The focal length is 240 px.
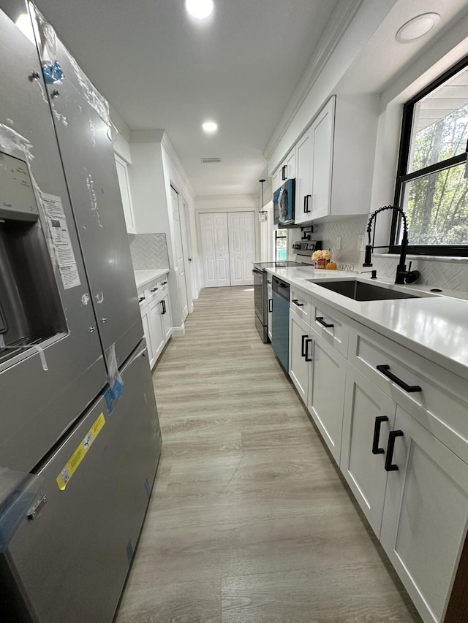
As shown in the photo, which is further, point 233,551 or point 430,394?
point 233,551

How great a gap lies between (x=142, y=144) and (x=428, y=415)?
356 centimetres

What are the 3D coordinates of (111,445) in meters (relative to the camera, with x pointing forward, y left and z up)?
(0.87, 0.45, -0.49)

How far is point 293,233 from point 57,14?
3.16 meters

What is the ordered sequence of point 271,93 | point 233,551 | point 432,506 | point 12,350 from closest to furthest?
point 12,350
point 432,506
point 233,551
point 271,93

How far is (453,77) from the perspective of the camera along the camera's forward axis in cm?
140

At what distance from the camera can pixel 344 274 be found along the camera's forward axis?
1976mm

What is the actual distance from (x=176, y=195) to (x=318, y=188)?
2.52m

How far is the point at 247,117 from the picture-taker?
8.75 feet

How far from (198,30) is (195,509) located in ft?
9.32

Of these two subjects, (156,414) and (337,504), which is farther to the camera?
(156,414)

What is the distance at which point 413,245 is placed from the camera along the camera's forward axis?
165 cm

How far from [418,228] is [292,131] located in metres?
1.75

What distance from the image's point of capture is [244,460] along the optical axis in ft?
4.79

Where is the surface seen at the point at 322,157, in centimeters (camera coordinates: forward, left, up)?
(204, -76, 132)

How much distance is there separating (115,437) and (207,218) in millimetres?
6365

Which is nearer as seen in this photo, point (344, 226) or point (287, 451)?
point (287, 451)

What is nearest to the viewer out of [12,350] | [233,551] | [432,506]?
[12,350]

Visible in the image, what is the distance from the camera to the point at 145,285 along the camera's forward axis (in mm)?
2238

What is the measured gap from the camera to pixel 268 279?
109 inches

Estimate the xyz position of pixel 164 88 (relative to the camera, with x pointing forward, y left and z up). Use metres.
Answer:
(2.11, 0.61, 1.98)

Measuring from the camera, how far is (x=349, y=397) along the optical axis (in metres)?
1.10

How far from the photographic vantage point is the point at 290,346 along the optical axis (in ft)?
6.66
